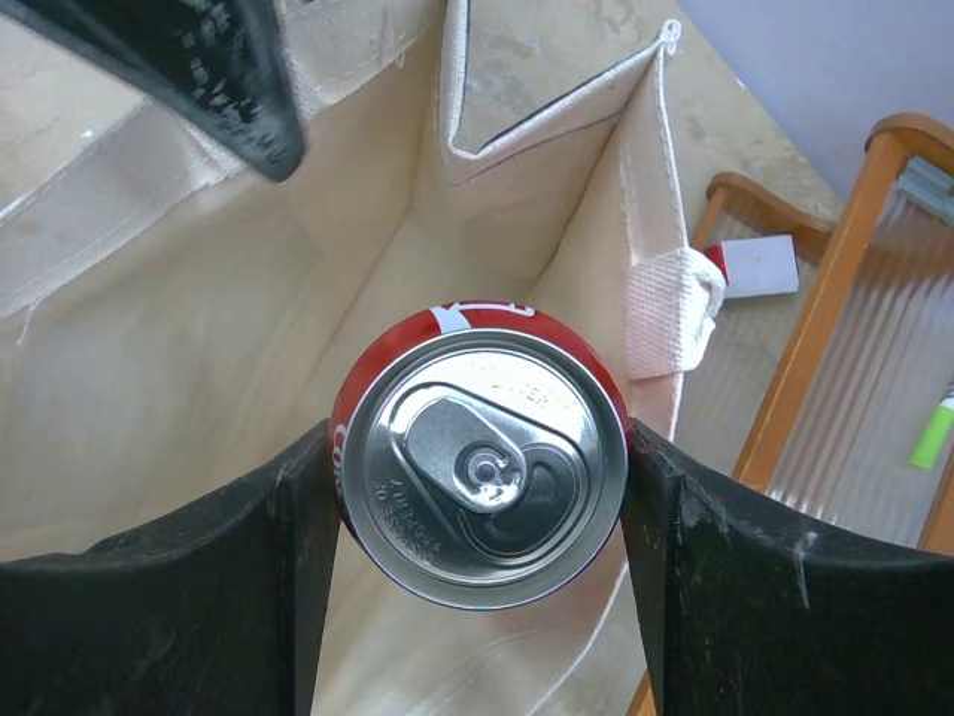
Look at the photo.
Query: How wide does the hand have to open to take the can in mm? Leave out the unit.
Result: 57
